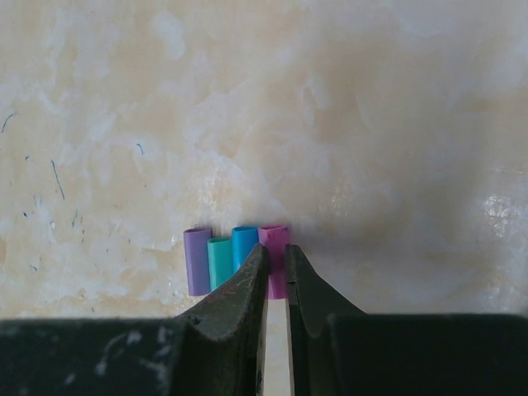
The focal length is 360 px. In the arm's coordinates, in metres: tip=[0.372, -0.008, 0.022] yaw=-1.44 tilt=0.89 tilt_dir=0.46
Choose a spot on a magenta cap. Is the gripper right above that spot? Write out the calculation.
Magenta cap: at (275, 236)
Going straight down, the gripper lands at: (282, 250)
Gap right in the picture ≈ -0.003 m
Gap up in the picture ≈ 0.006 m
Picture right, in the arm's axes = (cos(yaw), sin(yaw)) = (cos(-1.44), sin(-1.44)) = (0.130, -0.991)
Picture up, in the arm's axes = (-sin(yaw), cos(yaw)) = (0.991, 0.130)
Move = gap right × picture right + gap up × picture up = -0.003 × (0.130, -0.991) + 0.006 × (0.991, 0.130) = (0.006, 0.004) m
Goal = tip + move = (0.372, -0.008) + (0.006, 0.004) = (0.378, -0.004) m
Length of the move = √(0.006² + 0.004²) = 0.007 m
Lined up (within 0.02 m)? 0.007 < 0.02, so yes
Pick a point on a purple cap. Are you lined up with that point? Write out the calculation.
Purple cap: at (197, 236)
Going straight down, the gripper lands at: (282, 250)
Gap right in the picture ≈ -0.042 m
Gap up in the picture ≈ 0.004 m
Picture right, in the arm's axes = (cos(yaw), sin(yaw)) = (cos(-1.44), sin(-1.44)) = (0.130, -0.991)
Picture up, in the arm's axes = (-sin(yaw), cos(yaw)) = (0.991, 0.130)
Move = gap right × picture right + gap up × picture up = -0.042 × (0.130, -0.991) + 0.004 × (0.991, 0.130) = (-0.001, 0.042) m
Goal = tip + move = (0.372, -0.008) + (-0.001, 0.042) = (0.371, 0.034) m
Length of the move = √((-0.001)² + 0.042²) = 0.042 m
Lined up (within 0.02 m)? 0.042 ≥ 0.02, so no
